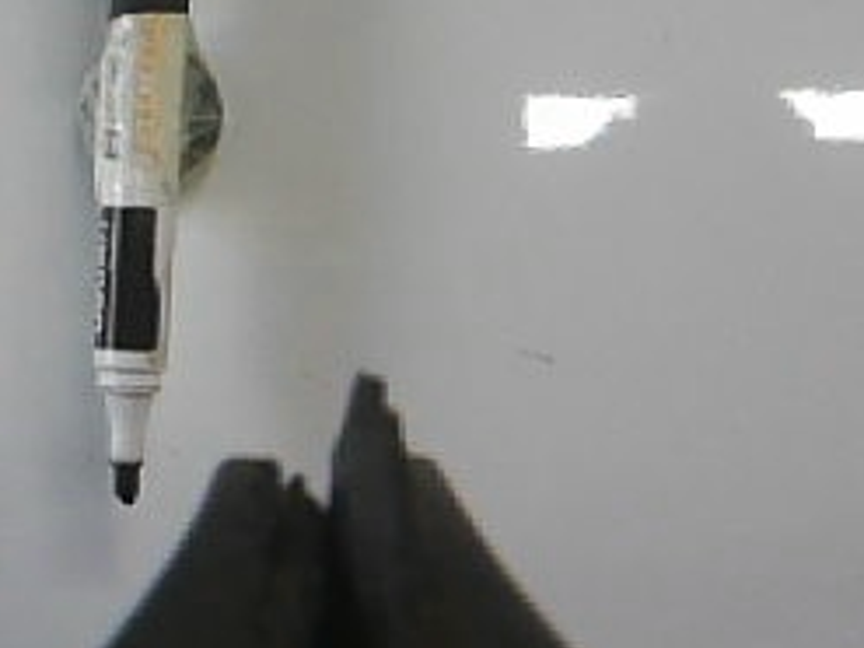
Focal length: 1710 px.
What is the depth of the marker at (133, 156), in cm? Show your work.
Physical size: about 1.7 cm
Edge pixels: (93, 153), (181, 160)
Size in pixels = sqrt((181 - 93)^2 + (160 - 153)^2) = 88 px
Depth = focal length * physical size / size in pixels = 1710 * 1.7 / 88 = 33.0 cm
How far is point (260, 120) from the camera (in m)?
0.365
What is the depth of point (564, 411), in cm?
35.7
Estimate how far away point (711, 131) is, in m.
0.360
